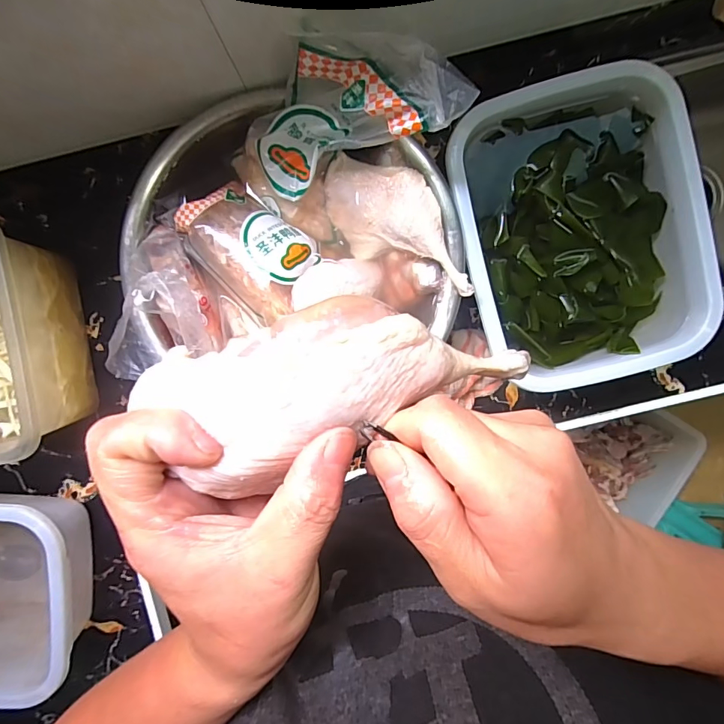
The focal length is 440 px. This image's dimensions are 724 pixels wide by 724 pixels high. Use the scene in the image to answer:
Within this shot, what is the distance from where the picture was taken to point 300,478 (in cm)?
15.6

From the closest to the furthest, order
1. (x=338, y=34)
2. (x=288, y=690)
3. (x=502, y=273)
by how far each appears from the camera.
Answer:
(x=288, y=690) < (x=338, y=34) < (x=502, y=273)

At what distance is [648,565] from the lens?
0.17m

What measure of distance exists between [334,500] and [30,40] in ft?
1.31

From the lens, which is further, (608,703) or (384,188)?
(384,188)

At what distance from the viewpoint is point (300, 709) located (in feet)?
0.72

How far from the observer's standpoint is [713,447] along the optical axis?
134.8 centimetres

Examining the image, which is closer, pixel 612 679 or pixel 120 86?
pixel 612 679

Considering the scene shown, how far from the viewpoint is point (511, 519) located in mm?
141

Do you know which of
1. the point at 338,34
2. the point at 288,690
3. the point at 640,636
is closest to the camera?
the point at 640,636

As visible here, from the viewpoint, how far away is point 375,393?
162mm

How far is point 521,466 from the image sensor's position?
0.14 m

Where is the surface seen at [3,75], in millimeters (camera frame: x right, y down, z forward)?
(-277, -221, 340)

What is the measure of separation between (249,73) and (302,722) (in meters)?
0.50

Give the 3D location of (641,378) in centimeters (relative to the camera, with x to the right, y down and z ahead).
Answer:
(37.9, 2.2, 59.8)

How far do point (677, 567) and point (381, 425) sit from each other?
0.458 feet

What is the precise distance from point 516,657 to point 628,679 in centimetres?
4.5

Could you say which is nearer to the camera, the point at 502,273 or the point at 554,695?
the point at 554,695

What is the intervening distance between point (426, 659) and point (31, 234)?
2.099 ft

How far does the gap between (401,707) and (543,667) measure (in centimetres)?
6.8

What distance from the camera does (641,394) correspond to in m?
0.60

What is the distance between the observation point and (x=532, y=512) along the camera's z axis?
0.456ft

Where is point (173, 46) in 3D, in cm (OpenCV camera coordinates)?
(-15.5, -25.9, 36.3)
